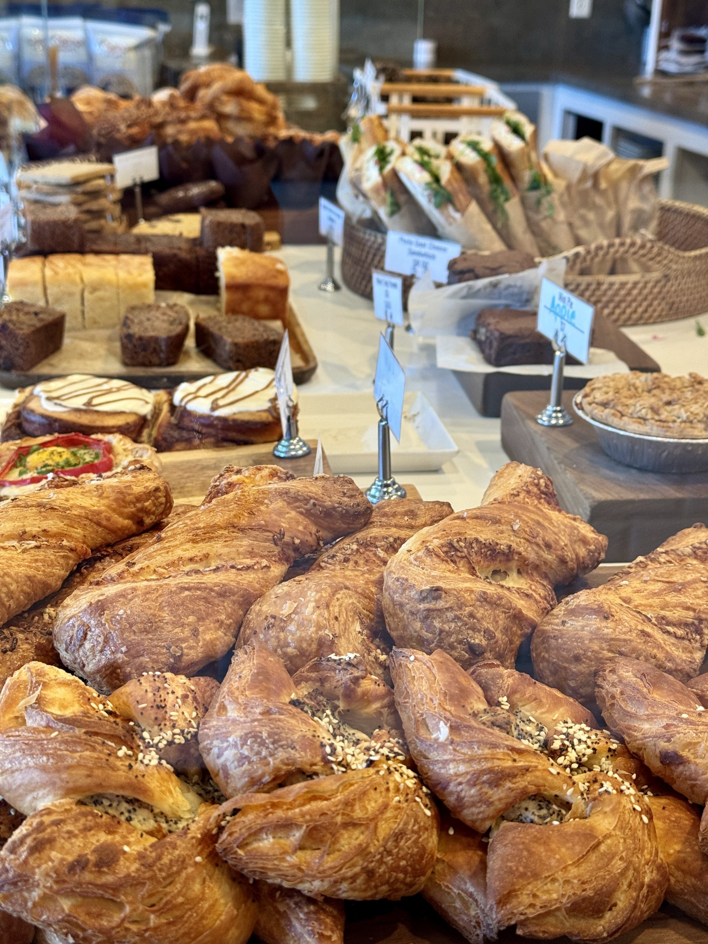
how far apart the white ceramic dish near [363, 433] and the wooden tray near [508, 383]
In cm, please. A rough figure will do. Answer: 21
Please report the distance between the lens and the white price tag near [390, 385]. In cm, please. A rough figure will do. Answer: 106
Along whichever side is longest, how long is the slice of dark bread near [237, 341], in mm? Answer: 91
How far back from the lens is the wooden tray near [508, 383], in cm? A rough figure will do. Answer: 142
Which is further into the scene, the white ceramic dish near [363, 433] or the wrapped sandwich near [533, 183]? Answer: wrapped sandwich
